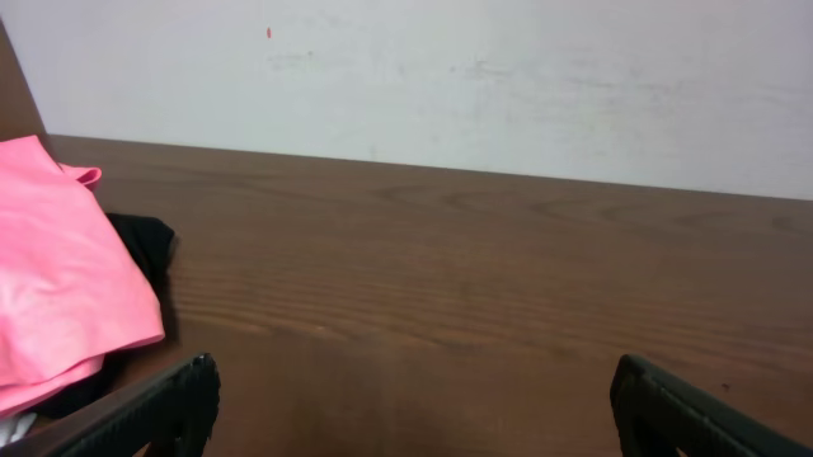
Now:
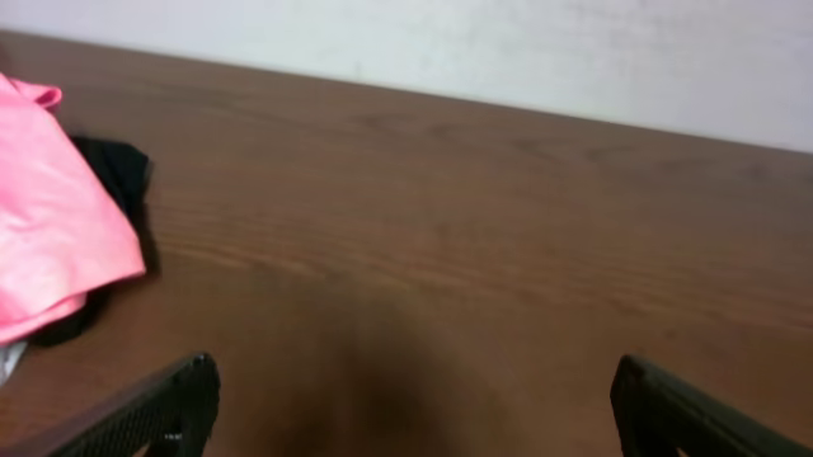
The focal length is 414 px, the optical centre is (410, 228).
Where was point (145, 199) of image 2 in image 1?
[168, 271]
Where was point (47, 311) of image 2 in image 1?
[64, 374]
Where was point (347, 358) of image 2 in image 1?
[372, 422]
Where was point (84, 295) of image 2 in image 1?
[102, 358]
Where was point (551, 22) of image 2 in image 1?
[550, 96]
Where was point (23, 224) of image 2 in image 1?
[51, 287]
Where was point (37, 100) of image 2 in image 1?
[79, 179]
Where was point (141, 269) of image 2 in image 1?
[160, 334]
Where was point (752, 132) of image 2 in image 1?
[765, 185]
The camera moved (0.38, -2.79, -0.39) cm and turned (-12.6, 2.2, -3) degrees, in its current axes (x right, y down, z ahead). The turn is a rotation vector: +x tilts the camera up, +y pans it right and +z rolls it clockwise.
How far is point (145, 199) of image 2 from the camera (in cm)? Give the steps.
In image 1: (168, 271)
Lens distortion: small
With the camera's turn undone = (168, 271) rotated by (12.6, -2.2, 3) degrees = (145, 166)
Shift in y = 166 - 199 = -33 px
Pixels from centre = 166 - 228 = -62 px
Depth = (focal length * move down - pixels from centre * move ahead) / shift = (414 * (-2.79) - (-62) * (-0.39)) / (-33) = (-1155.06 - 24.18) / (-33) = -1179.24 / (-33) = 35.7 cm
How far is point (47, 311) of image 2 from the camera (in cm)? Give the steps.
In image 1: (64, 374)
Lens distortion: small
With the camera's turn undone = (64, 374) rotated by (12.6, -2.2, 3) degrees = (49, 263)
Shift in y = 263 - 311 = -48 px
Pixels from centre = 263 - 228 = 35 px
Depth = (focal length * move down - pixels from centre * move ahead) / shift = (414 * (-2.79) - 35 * (-0.39)) / (-48) = (-1155.06 - (-13.65)) / (-48) = -1141.41 / (-48) = 23.8 cm
